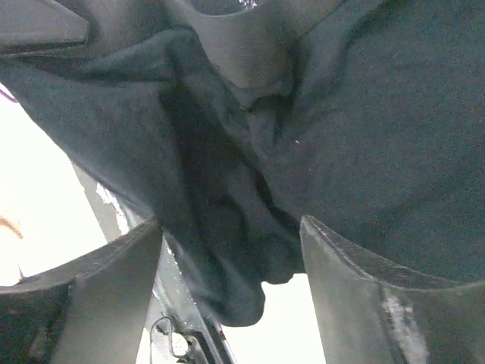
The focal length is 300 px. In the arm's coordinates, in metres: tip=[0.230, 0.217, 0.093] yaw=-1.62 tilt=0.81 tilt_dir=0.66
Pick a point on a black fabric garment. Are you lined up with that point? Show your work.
Black fabric garment: at (364, 142)
Where the gripper would land if lowered vertically: (283, 193)
Gap right in the picture: about 0.045 m
Gap up in the picture: about 0.036 m
Picture right, in the arm's axes = (cos(yaw), sin(yaw)) = (cos(-1.62), sin(-1.62)) = (-0.049, -0.999)
Picture up, in the arm's axes = (-sin(yaw), cos(yaw)) = (0.999, -0.049)
Move = gap right * picture right + gap up * picture up = 0.045 * (-0.049, -0.999) + 0.036 * (0.999, -0.049) = (0.034, -0.047) m
New position = tip + move = (0.230, 0.217) + (0.034, -0.047) = (0.264, 0.170) m
Distance to move = sqrt(0.034^2 + (-0.047)^2) = 0.058 m
Lined up (within 0.02 m)? 0.058 >= 0.02, so no
